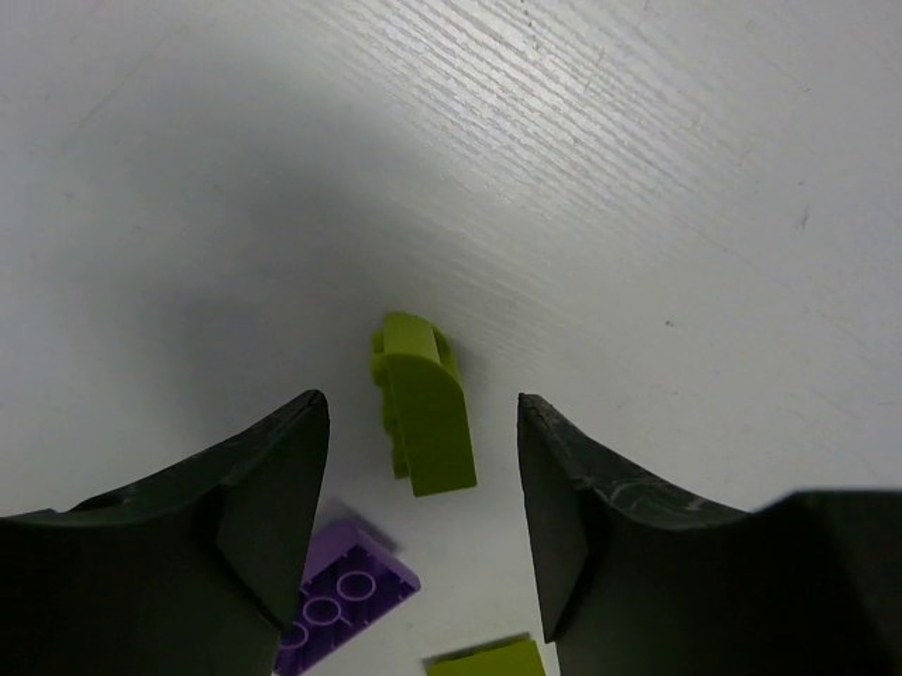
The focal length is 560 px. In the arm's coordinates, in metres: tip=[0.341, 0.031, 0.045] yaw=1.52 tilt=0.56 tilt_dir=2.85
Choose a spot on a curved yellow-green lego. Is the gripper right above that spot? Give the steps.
Curved yellow-green lego: pixel (423, 409)
Where the gripper would land: (419, 402)
Offset right in the image ≈ 0.001 m
Offset up in the image ≈ -0.003 m
Image right, in the arm's axes = (cos(yaw), sin(yaw)) = (cos(1.52), sin(1.52)) = (0.051, 0.999)
Image up, in the arm's axes = (-sin(yaw), cos(yaw)) = (-0.999, 0.051)
Move = offset right × image right + offset up × image up = 0.001 × (0.051, 0.999) + (-0.003) × (-0.999, 0.051) = (0.003, 0.001) m
Goal = tip + move = (0.341, 0.031) + (0.003, 0.001) = (0.344, 0.032) m
Distance to move = √(0.003² + 0.001²) = 0.003 m
Lined up (within 0.02 m)? 0.003 < 0.02, so yes
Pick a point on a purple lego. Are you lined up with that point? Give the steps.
Purple lego: pixel (346, 599)
Where the gripper would land: (419, 402)
Offset right in the image ≈ -0.025 m
Offset up in the image ≈ -0.081 m
Image right, in the arm's axes = (cos(yaw), sin(yaw)) = (cos(1.52), sin(1.52)) = (0.051, 0.999)
Image up, in the arm's axes = (-sin(yaw), cos(yaw)) = (-0.999, 0.051)
Move = offset right × image right + offset up × image up = -0.025 × (0.051, 0.999) + (-0.081) × (-0.999, 0.051) = (0.080, -0.029) m
Goal = tip + move = (0.341, 0.031) + (0.080, -0.029) = (0.421, 0.002) m
Distance to move = √(0.080² + (-0.029)²) = 0.085 m
Lined up (within 0.02 m)? 0.085 ≥ 0.02, so no
